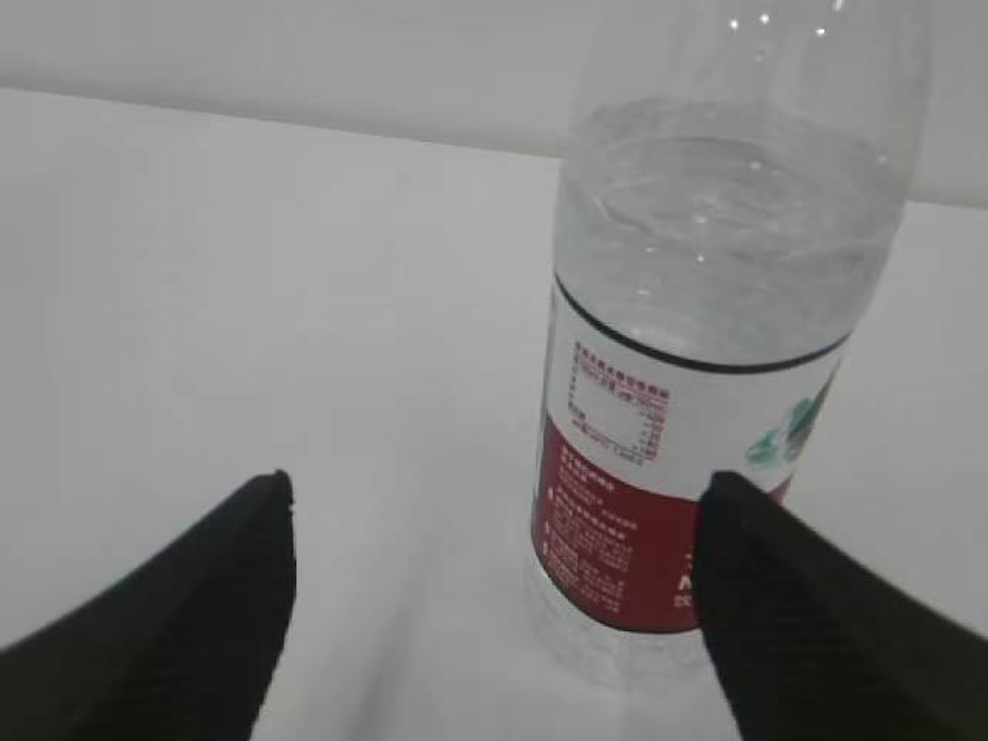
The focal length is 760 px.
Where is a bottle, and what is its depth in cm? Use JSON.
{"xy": [735, 178], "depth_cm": 12.5}
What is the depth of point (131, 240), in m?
0.381
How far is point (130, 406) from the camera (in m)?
0.294
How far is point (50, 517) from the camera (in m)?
0.253
